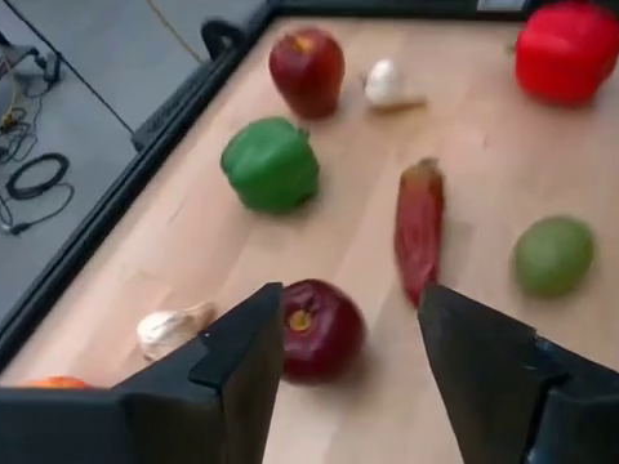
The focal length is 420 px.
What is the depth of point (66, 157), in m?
2.01
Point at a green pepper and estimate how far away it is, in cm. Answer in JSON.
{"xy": [268, 160], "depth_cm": 35.7}
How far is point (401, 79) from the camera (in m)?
0.43
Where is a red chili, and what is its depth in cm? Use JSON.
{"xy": [421, 200], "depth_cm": 33.6}
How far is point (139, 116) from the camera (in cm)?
207.0
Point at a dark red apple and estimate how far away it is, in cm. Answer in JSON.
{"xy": [324, 317], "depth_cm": 25.4}
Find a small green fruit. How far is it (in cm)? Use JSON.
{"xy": [556, 245], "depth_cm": 28.2}
